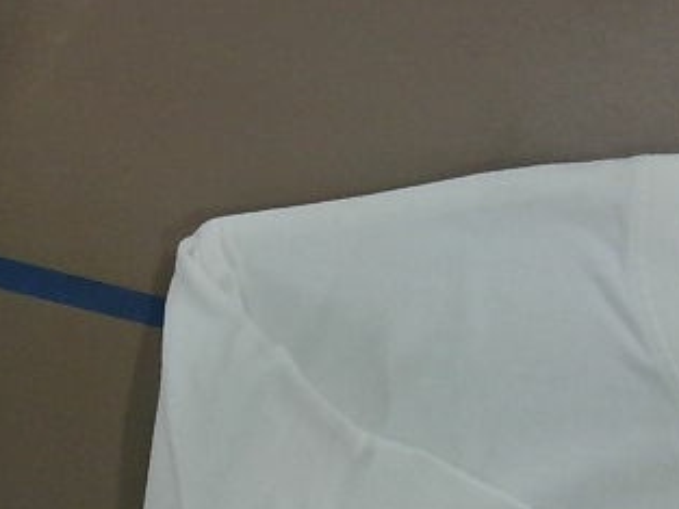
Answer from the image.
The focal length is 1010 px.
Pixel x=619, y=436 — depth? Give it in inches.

Somewhere near 13.9 inches.

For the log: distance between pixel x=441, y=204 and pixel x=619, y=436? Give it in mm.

99 millimeters

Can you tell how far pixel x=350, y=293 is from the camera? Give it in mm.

Somewhere near 339 millimeters.

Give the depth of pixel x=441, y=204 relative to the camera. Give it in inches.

It's 13.8 inches away.

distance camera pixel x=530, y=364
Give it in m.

Approximately 0.350 meters.

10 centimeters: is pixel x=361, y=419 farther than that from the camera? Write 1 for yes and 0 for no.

1

